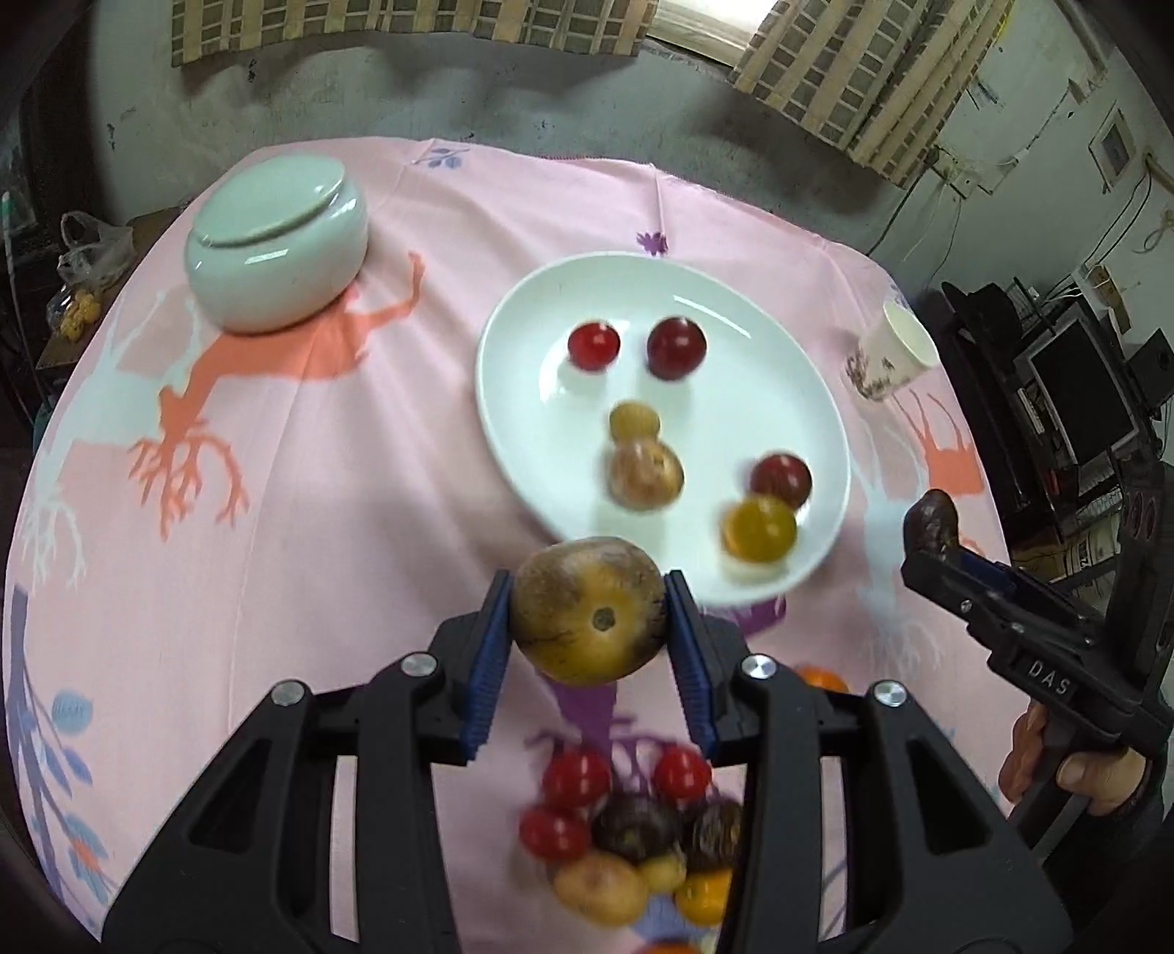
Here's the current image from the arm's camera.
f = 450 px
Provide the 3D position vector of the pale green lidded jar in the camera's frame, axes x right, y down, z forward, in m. (-0.180, -0.130, 0.191)
